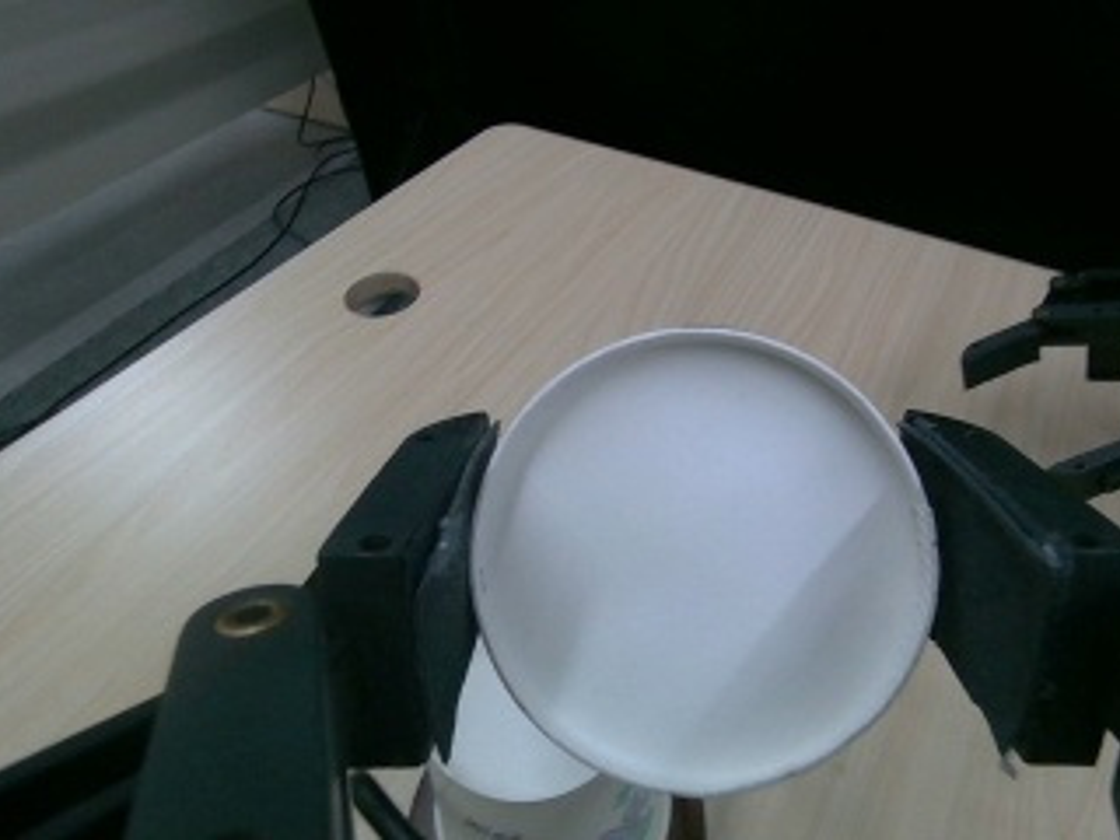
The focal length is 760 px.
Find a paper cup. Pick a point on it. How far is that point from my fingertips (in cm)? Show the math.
Where the fingertips would meet: at (688, 470), depth ~ 11.4 cm
Paper cup: at (708, 551), depth ~ 8.8 cm
Ahead = object depth - fingertip depth = 8.8 - 11.4 = -2.6 cm
Right of the fingertips ~ 0.0 cm
Down from the fingertips ~ 0.8 cm
Distance = sqrt(ahead**2 + right**2 + down**2) = sqrt((-2.6)**2 + 0.0**2 + 0.8**2) = 2.7 cm
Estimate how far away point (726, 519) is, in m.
0.088
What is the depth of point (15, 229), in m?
1.221
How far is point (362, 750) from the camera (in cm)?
7.3
